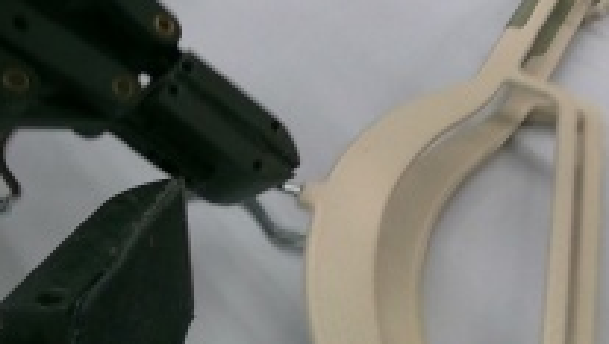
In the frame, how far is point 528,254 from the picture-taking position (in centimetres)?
20.2

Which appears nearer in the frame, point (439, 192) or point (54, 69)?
point (54, 69)

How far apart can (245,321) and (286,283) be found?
0.71 inches

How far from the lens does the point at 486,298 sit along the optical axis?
19.4cm

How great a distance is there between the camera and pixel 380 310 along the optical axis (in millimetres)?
188

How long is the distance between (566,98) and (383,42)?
0.086m

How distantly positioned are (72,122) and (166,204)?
0.067m

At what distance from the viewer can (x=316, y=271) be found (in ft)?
0.577

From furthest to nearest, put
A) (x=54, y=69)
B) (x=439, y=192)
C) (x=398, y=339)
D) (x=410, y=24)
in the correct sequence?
1. (x=410, y=24)
2. (x=439, y=192)
3. (x=398, y=339)
4. (x=54, y=69)

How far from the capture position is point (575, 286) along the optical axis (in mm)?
191

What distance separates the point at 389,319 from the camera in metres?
0.188

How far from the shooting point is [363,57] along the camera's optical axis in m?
0.280

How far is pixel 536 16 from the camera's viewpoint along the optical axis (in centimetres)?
26.6

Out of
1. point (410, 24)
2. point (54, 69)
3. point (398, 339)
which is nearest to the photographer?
point (54, 69)

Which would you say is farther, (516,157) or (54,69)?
(516,157)

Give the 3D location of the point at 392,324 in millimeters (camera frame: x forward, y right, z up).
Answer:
(187, 26, -45)

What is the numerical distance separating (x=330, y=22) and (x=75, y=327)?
0.828 ft

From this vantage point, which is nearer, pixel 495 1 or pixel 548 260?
pixel 548 260

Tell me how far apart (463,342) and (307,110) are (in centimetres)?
11.7

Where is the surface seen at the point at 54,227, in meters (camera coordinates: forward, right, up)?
(0.238, -0.090, -0.020)

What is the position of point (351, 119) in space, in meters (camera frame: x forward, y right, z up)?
(0.256, 0.019, 0.021)

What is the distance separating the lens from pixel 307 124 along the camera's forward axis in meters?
0.257

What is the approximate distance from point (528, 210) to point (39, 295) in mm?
178
